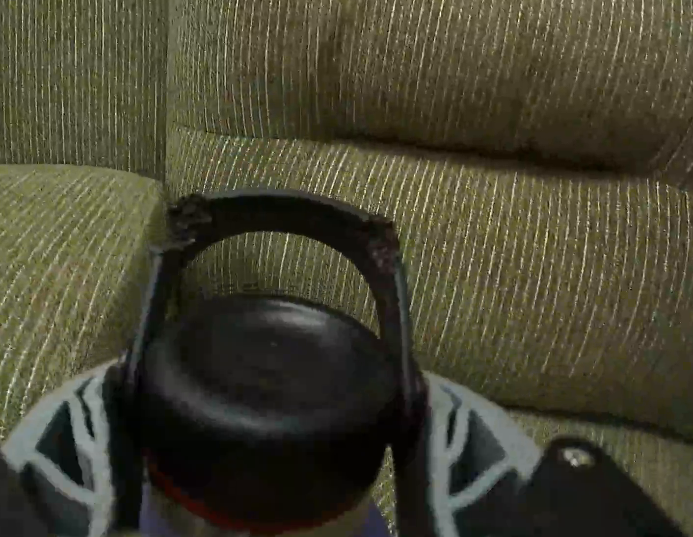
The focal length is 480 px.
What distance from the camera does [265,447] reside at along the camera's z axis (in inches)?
3.07

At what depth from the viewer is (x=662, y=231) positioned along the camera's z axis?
0.375m

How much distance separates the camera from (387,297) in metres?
0.111

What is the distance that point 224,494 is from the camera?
0.081 meters

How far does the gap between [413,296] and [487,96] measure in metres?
0.174

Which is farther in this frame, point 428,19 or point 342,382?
point 428,19

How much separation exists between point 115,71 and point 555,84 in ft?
1.463

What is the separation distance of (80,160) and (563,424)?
0.566 metres

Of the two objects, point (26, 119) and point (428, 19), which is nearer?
point (428, 19)

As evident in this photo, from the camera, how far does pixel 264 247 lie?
441 millimetres

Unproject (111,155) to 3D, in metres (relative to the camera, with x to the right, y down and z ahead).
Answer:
(-0.269, -0.131, 0.510)

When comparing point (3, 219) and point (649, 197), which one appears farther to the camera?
point (649, 197)

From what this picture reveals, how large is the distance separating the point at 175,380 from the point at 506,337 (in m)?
0.360

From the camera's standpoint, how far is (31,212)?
1.039 feet

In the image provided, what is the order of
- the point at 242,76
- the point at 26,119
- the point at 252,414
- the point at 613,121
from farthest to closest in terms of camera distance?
the point at 26,119
the point at 242,76
the point at 613,121
the point at 252,414

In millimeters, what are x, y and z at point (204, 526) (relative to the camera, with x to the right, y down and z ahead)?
(-25, 48, 85)

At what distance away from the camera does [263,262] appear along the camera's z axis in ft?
1.461

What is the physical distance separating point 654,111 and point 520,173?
4.42 inches

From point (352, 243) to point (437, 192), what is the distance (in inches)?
12.34

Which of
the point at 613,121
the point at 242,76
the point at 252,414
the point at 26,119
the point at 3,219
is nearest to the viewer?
the point at 252,414

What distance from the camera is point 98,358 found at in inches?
9.65

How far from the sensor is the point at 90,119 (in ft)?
1.617

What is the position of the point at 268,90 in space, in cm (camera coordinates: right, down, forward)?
(-6.6, -16.0, 41.3)
